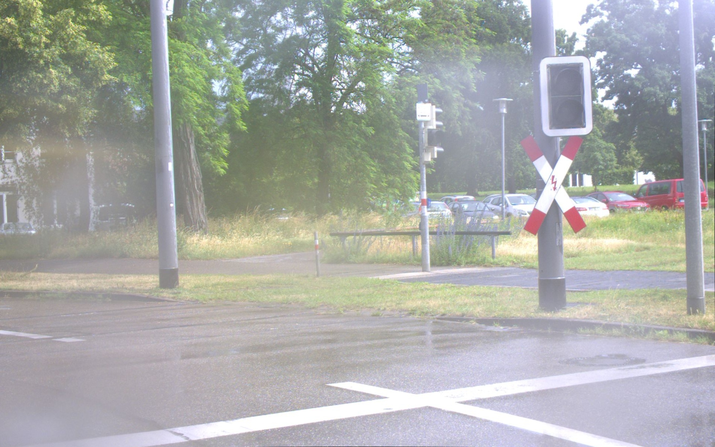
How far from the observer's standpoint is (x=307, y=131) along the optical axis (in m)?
44.5

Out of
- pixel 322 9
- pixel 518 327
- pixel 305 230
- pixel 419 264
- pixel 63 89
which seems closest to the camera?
pixel 518 327

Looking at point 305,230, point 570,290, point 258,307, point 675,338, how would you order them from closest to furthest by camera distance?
point 675,338
point 258,307
point 570,290
point 305,230

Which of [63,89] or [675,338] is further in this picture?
[63,89]

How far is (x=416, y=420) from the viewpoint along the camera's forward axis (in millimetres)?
8806

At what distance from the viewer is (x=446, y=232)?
1146 inches

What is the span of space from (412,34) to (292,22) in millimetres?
4331

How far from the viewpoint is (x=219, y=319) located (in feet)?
56.6

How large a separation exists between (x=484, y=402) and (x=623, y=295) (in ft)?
32.8

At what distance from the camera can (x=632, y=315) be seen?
599 inches

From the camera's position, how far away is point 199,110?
31.9m

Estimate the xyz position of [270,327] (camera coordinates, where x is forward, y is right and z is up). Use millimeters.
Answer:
(15830, -1047, -1337)

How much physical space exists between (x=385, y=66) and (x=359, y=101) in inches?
107

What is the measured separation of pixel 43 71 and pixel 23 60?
13.2ft

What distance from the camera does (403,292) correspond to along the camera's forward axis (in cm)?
2105

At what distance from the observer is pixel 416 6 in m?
41.8

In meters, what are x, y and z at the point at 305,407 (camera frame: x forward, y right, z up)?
(9.40, -0.36, -1.38)

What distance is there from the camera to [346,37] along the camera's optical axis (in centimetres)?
3989

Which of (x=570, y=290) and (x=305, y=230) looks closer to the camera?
(x=570, y=290)

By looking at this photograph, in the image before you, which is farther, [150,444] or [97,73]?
[97,73]

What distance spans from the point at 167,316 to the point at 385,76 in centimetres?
2361

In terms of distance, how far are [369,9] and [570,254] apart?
15.2 metres

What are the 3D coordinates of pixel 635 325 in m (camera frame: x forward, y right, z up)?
(14.17, 3.12, -1.17)
